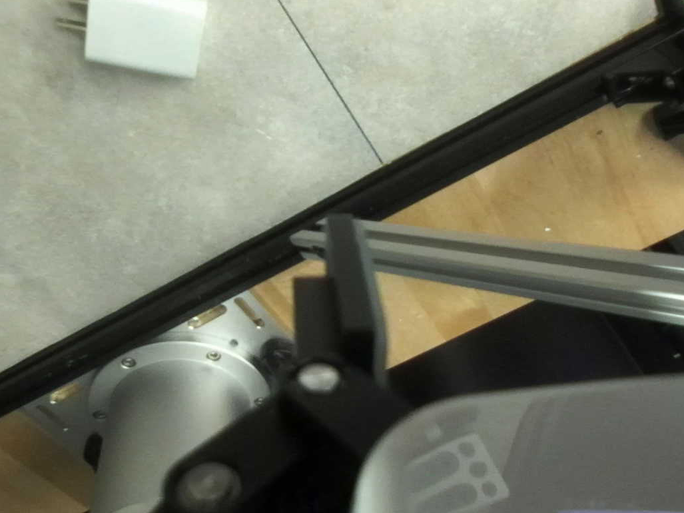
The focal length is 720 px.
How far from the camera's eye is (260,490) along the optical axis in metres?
0.097

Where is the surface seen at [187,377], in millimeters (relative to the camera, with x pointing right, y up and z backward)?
(-99, -77, -455)

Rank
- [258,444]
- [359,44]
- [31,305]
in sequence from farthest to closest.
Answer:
[31,305] → [359,44] → [258,444]

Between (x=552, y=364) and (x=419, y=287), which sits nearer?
(x=419, y=287)

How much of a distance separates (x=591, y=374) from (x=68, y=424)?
1.281 ft

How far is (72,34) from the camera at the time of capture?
1.115 ft

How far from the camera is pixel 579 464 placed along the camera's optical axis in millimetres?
76

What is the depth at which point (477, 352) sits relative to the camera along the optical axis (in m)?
0.573

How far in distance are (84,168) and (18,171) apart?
0.035 meters

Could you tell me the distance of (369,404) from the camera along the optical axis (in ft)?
0.333

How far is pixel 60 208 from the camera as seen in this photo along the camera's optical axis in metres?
0.397

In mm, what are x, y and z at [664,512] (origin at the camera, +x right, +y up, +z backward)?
(30, -24, -71)

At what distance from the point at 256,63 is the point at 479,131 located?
0.125 metres

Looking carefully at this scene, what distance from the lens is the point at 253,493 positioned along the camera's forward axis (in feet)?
0.315

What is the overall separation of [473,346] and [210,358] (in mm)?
213

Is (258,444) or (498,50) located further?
(498,50)

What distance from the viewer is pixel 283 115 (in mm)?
380

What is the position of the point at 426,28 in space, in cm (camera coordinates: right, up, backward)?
(4.2, 11.5, -36.0)

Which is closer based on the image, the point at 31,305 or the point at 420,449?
the point at 420,449

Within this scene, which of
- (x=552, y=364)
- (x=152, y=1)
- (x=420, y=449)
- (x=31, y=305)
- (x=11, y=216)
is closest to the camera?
(x=420, y=449)

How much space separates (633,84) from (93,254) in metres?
0.308

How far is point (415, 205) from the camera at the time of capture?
42.3cm

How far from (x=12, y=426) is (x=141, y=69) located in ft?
0.973
